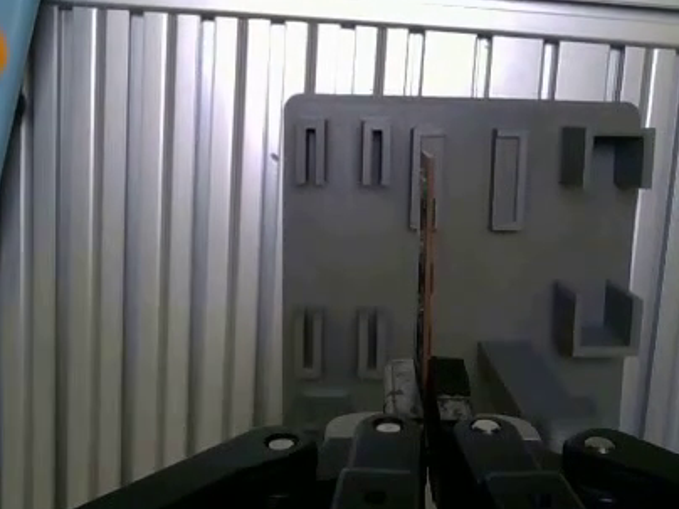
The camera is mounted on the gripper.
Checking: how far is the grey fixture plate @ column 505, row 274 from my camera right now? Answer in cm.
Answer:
39 cm.
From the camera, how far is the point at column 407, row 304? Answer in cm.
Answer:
39 cm.
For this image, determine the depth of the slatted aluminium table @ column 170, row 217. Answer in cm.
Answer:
39 cm.
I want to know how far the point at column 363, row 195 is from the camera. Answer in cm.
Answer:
38 cm.
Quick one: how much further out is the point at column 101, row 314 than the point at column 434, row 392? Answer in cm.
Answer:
26 cm.
